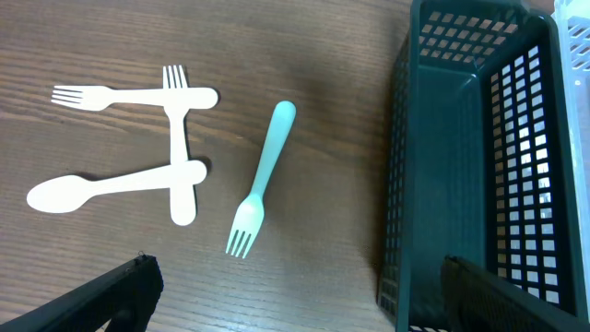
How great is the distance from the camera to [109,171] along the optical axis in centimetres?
28.6

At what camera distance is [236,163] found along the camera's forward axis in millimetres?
297

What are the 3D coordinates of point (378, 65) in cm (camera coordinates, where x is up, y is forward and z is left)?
(11.4, 33.5, -9.1)

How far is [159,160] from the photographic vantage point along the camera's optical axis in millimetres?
292

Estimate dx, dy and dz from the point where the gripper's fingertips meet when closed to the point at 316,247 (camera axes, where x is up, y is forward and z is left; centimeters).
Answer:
(-4.3, 18.7, -1.9)

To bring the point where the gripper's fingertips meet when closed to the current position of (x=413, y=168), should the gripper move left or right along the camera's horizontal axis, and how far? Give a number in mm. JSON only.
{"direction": "right", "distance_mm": 85}

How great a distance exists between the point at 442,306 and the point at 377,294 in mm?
62

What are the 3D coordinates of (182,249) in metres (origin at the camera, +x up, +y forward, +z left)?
(-0.076, 0.274, 0.105)

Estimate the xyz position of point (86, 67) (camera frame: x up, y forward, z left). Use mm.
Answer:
(104, 312, 222)

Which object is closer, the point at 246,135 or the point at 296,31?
the point at 246,135

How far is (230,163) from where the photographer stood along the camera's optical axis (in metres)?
0.296

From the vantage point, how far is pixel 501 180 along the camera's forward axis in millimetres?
281

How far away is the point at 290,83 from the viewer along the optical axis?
322mm

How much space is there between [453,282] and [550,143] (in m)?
0.223

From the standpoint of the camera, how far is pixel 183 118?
30.1 centimetres

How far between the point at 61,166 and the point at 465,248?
398 mm

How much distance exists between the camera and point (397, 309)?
19.5cm

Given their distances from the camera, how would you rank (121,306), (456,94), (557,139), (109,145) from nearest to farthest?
(121,306) → (557,139) → (109,145) → (456,94)

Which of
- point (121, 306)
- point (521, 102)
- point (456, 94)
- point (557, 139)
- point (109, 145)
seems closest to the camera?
point (121, 306)

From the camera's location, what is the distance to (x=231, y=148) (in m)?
0.300

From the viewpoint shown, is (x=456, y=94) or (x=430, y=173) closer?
(x=430, y=173)

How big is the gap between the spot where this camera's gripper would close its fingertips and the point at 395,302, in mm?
143

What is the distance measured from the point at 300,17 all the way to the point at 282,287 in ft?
0.954

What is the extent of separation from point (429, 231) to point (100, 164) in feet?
1.069

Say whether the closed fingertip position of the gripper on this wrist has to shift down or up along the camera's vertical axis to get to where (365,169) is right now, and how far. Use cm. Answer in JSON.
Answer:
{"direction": "up", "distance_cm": 3.1}

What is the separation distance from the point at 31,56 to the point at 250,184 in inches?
10.58

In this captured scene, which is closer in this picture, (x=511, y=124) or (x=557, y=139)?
(x=557, y=139)
